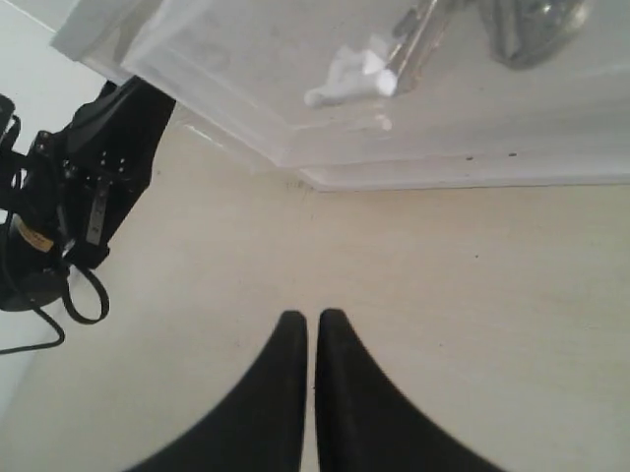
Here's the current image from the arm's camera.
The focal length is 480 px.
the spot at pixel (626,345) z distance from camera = 21.4cm.
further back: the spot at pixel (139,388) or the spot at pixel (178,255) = The spot at pixel (178,255).
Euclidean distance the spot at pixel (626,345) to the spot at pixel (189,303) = 42.8cm.
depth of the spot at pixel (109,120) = 30.5cm.
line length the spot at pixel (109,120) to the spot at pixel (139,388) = 34.0cm.
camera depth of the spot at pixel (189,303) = 54.0cm.
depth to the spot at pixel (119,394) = 56.0cm.
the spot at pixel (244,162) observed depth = 61.9cm.
